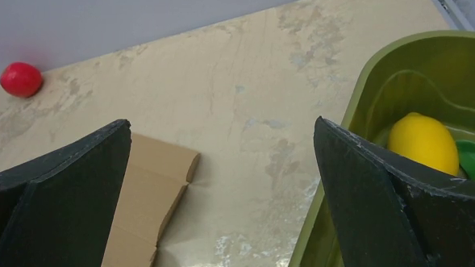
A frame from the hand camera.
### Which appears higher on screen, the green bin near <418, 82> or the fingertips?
the green bin near <418, 82>

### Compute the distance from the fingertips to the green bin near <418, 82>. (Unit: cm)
27.8 cm

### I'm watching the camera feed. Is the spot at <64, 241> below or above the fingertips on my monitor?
below

